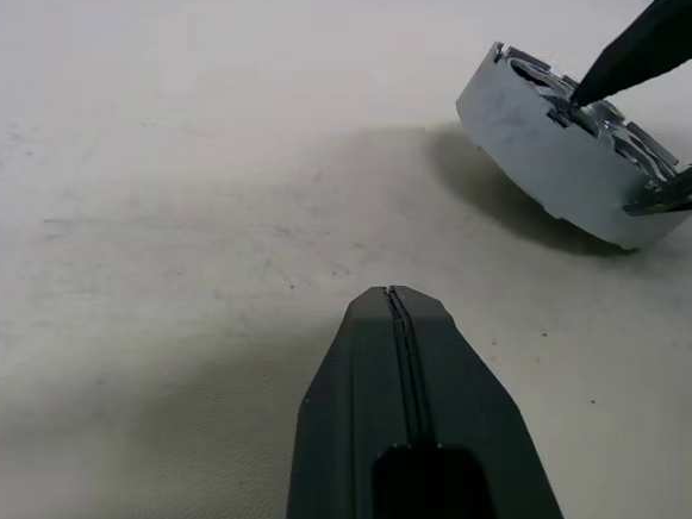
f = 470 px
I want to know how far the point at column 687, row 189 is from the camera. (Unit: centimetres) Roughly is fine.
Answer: Approx. 13 centimetres.
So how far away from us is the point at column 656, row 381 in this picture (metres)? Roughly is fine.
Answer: Approx. 0.12 metres.
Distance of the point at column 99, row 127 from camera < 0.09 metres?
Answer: No.
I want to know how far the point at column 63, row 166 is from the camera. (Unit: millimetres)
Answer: Approx. 152 millimetres.
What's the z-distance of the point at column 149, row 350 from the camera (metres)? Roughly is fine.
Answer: Approx. 0.11 metres.
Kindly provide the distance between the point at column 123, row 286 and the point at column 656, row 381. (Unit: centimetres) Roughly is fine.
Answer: Approx. 14 centimetres.
